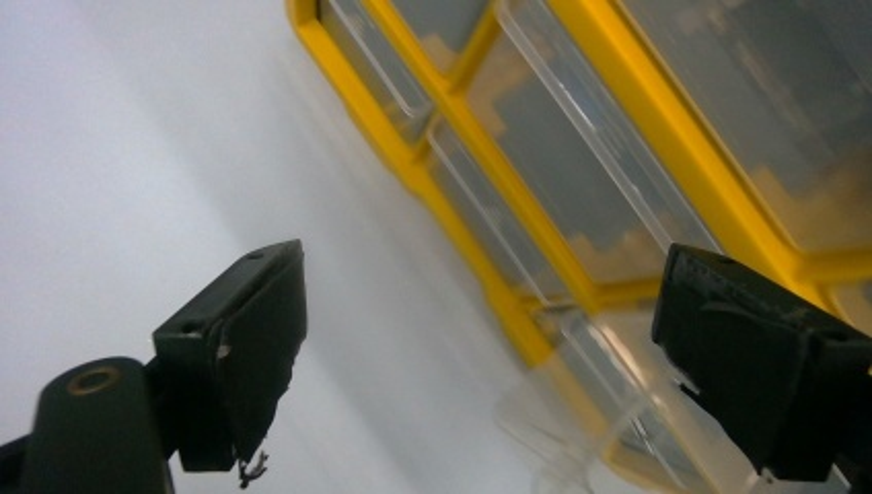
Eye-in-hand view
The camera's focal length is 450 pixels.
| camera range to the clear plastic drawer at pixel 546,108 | 16.6 centimetres |
